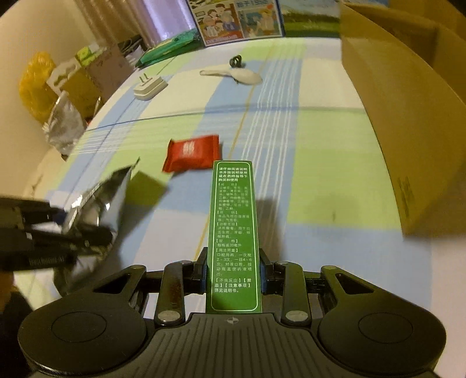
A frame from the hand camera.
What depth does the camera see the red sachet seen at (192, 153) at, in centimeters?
24.5 cm
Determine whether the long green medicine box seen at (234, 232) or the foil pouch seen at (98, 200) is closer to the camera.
The long green medicine box
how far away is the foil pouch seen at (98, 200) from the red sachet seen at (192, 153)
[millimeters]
117 mm
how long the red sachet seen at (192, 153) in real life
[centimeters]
6.6 cm
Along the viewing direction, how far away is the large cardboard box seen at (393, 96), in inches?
5.6 in
